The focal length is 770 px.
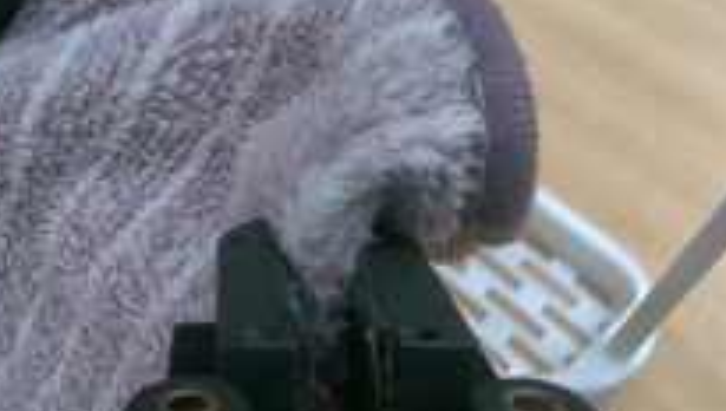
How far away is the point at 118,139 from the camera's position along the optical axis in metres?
0.118

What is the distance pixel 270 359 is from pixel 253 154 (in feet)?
0.128

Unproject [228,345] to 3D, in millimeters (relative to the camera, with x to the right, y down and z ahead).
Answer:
(-13, 14, 73)

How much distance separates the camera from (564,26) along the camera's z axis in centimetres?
35.4

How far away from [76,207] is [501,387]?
88 millimetres

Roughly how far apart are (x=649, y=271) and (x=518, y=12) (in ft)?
0.448

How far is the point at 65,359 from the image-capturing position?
12.5 centimetres

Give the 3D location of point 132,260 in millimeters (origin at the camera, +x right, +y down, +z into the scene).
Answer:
(-36, 9, 116)

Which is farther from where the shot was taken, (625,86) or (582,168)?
(625,86)

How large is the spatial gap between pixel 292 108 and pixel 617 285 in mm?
186

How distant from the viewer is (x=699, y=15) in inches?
14.58

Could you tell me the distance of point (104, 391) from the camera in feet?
0.391

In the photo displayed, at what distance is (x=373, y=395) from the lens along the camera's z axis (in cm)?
7.7

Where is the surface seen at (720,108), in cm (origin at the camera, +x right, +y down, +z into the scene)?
(14.0, -3.8, 33.3)

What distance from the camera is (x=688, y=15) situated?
1.212 ft

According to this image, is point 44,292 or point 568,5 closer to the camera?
point 44,292

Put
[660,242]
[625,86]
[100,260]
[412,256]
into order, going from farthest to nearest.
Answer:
[625,86]
[660,242]
[100,260]
[412,256]

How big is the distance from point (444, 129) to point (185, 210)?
0.041 metres

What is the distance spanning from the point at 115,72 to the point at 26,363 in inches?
2.18

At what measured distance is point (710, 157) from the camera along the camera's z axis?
31.4cm

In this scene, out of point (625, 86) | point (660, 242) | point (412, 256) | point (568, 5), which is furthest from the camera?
point (568, 5)

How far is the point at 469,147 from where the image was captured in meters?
0.093
